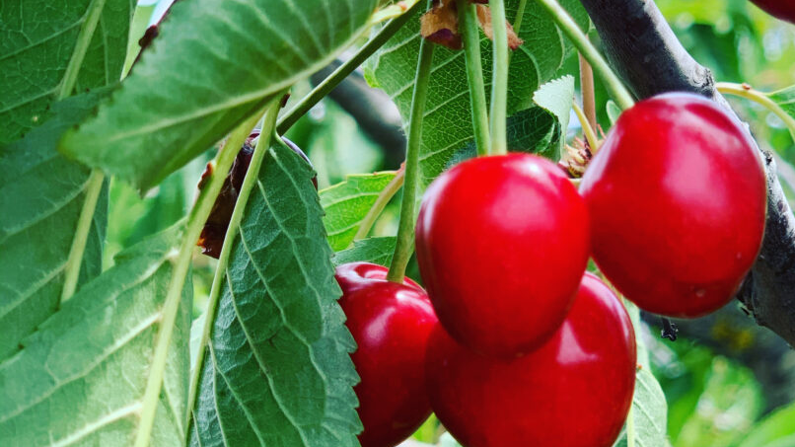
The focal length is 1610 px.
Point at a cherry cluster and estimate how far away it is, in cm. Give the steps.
Position in the image: (542, 294)
Edges: (363, 431), (748, 140)
Size in pixels = sqrt((748 - 363)^2 + (431 - 140)^2) = 483 px
True size ≈ 4.4 cm
Depth = focal length * true size / size in pixels = 1610 * 4.4 / 483 = 14.7 cm
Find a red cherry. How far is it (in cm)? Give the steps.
Position in the image: (677, 204)
Edges: (675, 94), (679, 318)
Size in pixels = sqrt((679 - 675)^2 + (318 - 94)^2) = 224 px
True size ≈ 2.0 cm
Depth = focal length * true size / size in pixels = 1610 * 2.0 / 224 = 14.4 cm
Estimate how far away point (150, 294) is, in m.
0.161
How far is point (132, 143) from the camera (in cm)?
13.2
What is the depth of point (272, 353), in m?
0.171
